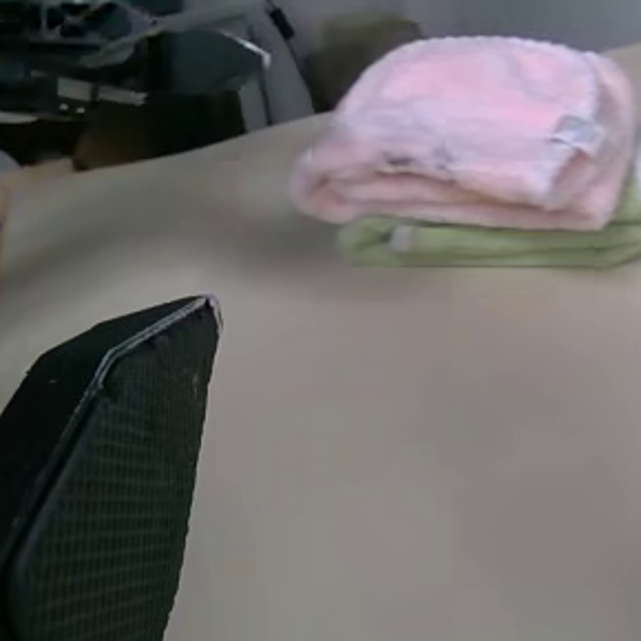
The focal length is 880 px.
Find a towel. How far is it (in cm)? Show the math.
Position in the image: (469, 133)
Edges: (330, 127), (634, 138)
Span in the image = √((634 − 330)² + (138 − 127)²) = 304 px
True span ≈ 15.9 cm
Distance from the camera = focal length × true span ÷ span in the image = 880 × 15.9 ÷ 304 = 46.0 cm
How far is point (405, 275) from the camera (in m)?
0.463
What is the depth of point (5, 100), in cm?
39.2
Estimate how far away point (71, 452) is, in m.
0.064
